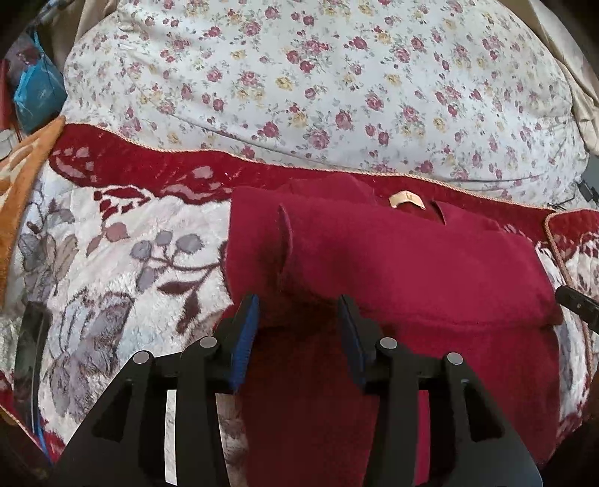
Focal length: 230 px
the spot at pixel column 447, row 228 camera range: 0.20 m
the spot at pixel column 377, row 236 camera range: 0.16 m
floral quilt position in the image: column 318, row 82
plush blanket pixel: column 112, row 270
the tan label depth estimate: 0.25 m
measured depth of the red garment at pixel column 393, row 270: 0.15 m
